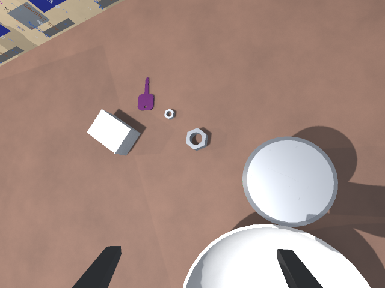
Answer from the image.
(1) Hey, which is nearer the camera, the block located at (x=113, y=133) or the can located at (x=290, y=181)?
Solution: The can.
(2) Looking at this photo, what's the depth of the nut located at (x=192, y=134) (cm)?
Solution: 33.3 cm.
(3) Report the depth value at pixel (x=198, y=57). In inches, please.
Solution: 14.1 in.
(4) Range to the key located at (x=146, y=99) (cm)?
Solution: 36.6 cm.
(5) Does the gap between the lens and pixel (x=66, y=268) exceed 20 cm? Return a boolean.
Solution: True
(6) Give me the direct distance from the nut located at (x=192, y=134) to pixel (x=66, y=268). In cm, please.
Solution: 26.8 cm.
